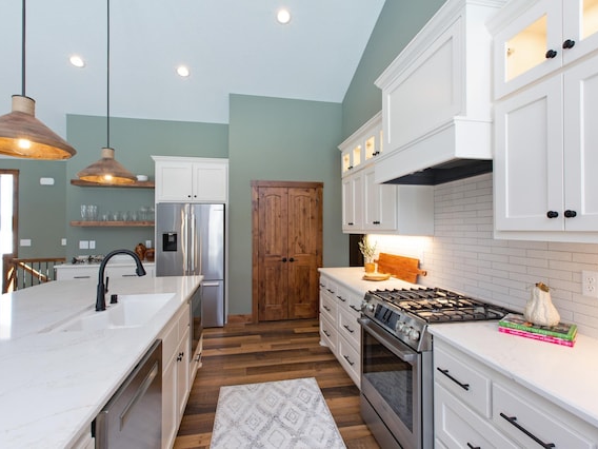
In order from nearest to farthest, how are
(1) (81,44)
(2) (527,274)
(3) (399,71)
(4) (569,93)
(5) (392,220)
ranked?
(4) (569,93)
(2) (527,274)
(3) (399,71)
(5) (392,220)
(1) (81,44)

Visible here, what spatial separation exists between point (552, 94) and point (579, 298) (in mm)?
970

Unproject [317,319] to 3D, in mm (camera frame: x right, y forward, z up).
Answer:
(273, 4484, -1427)

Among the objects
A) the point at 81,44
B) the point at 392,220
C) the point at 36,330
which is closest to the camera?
the point at 36,330

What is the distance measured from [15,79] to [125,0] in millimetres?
2121

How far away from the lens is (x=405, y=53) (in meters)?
1.98

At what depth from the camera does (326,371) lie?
9.50 feet

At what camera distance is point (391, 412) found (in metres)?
1.77

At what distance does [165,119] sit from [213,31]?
5.89 ft

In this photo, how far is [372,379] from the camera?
2.03 meters

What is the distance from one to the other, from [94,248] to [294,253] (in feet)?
10.2

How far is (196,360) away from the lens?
8.76 feet

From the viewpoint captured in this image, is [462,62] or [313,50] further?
[313,50]

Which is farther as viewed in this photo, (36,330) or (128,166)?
(128,166)

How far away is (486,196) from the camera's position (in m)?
1.98

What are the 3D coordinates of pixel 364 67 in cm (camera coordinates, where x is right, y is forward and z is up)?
(87, 397, 207)

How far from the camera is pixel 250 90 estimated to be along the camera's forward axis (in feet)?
14.4

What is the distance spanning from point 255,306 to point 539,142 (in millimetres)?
3838

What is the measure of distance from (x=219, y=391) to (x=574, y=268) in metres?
2.60

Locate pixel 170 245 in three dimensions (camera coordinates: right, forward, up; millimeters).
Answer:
(-1755, 4069, -279)

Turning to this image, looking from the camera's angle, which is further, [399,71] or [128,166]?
[128,166]

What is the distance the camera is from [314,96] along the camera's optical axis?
15.1 feet

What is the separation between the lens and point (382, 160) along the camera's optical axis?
2241 millimetres
